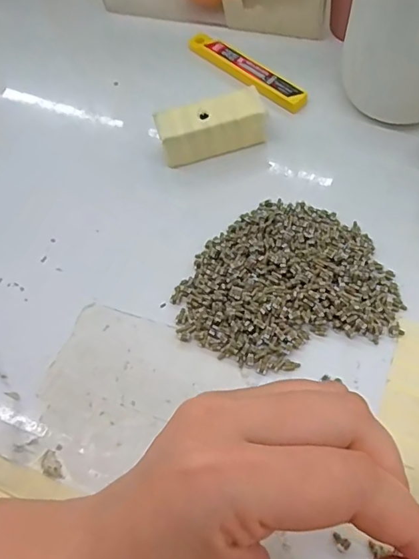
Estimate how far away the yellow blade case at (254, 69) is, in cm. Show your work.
Opposite edges: (192, 36), (304, 105)
Actual size ~ 9.1 cm
Size in the image = sqrt((304 - 192)**2 + (105 - 36)**2) = 132 px
Focal length ~ 500 px
Distance from the camera = focal length * actual size / size in the image = 500 * 9.1 / 132 = 34.5 cm
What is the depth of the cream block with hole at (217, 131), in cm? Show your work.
Opposite edges: (161, 141), (266, 111)
Actual size ~ 6.7 cm
Size in the image = sqrt((266 - 161)**2 + (141 - 111)**2) = 109 px
Distance from the camera = focal length * actual size / size in the image = 500 * 6.7 / 109 = 30.7 cm
